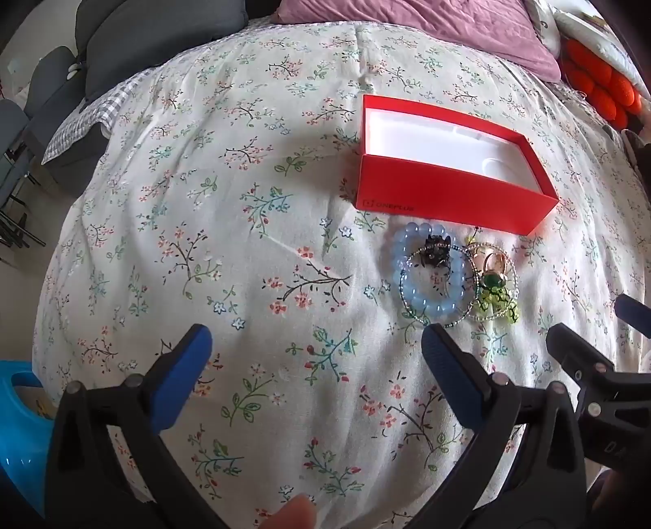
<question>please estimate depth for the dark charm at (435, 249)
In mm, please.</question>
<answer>172 millimetres.</answer>
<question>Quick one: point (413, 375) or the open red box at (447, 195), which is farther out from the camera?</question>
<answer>The open red box at (447, 195) is deeper.</answer>
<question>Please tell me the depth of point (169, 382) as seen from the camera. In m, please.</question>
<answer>Close to 0.065 metres.</answer>
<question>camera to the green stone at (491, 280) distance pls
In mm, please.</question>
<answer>156 millimetres.</answer>
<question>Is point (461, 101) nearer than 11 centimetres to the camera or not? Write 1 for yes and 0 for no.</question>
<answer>0</answer>
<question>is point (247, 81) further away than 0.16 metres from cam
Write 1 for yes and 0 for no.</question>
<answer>1</answer>
